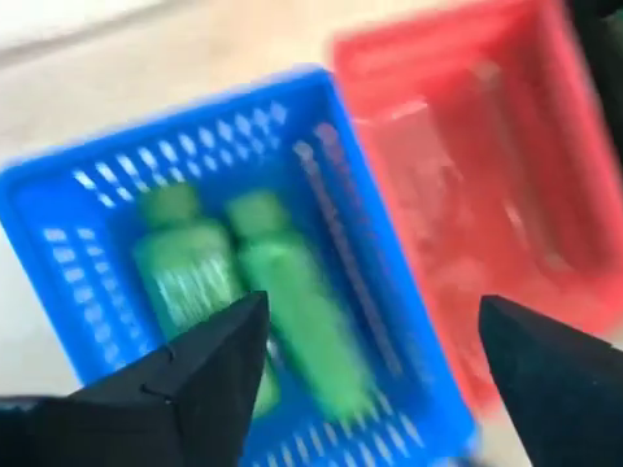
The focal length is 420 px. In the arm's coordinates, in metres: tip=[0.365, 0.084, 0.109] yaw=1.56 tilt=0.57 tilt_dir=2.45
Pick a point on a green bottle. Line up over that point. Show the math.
Green bottle: pixel (279, 266)
Going straight down, the gripper lands at: (298, 297)
Error right in the image ≈ -0.008 m
Error up in the image ≈ 0.012 m
Image right, in the arm's axes = (cos(yaw), sin(yaw)) = (cos(1.56), sin(1.56)) = (0.011, 1.000)
Image up, in the arm's axes = (-sin(yaw), cos(yaw)) = (-1.000, 0.011)
Move = error right × image right + error up × image up = -0.008 × (0.011, 1.000) + 0.012 × (-1.000, 0.011) = (-0.012, -0.008) m
New position = tip + move = (0.365, 0.084) + (-0.012, -0.008) = (0.353, 0.076) m
Length of the move = √((-0.012)² + (-0.008)²) = 0.014 m
Lined up already (within 0.02 m)? 0.014 < 0.02, so yes
